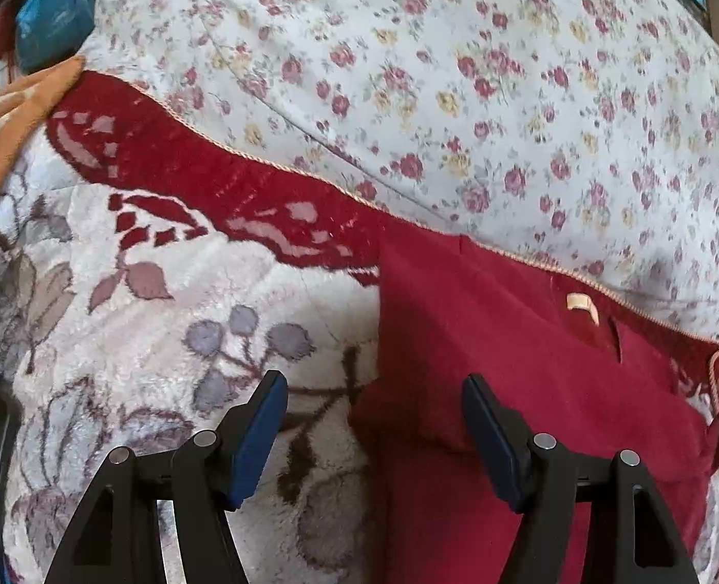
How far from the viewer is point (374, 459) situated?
140 millimetres

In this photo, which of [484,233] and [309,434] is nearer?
[309,434]

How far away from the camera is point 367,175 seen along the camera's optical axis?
31.4cm

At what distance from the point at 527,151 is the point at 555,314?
0.173 metres

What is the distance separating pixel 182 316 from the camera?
16.5 cm

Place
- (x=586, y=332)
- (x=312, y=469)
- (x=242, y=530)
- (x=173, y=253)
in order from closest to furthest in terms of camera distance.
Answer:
(x=242, y=530)
(x=312, y=469)
(x=173, y=253)
(x=586, y=332)

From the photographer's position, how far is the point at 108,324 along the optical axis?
0.530 ft

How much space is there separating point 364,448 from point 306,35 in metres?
0.383

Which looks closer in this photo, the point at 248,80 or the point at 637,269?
the point at 248,80

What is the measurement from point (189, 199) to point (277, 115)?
0.127 metres

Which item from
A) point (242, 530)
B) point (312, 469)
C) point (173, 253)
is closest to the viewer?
point (242, 530)

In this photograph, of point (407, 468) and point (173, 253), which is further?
point (173, 253)

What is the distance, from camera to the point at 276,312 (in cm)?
18.7

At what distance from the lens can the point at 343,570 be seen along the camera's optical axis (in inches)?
3.94

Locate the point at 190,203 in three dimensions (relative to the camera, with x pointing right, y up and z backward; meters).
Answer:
(-0.158, 0.083, -0.257)

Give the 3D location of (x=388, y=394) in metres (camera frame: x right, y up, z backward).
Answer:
(0.014, -0.049, -0.145)

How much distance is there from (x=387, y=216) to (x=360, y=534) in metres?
0.273

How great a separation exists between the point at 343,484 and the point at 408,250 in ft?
0.522

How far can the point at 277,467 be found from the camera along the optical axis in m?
0.129

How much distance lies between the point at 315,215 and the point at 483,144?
185 mm

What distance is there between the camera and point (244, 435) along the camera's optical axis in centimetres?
7.7

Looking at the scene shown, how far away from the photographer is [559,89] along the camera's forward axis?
0.244 m

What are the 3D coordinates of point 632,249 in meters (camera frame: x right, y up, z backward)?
(0.351, 0.059, -0.292)
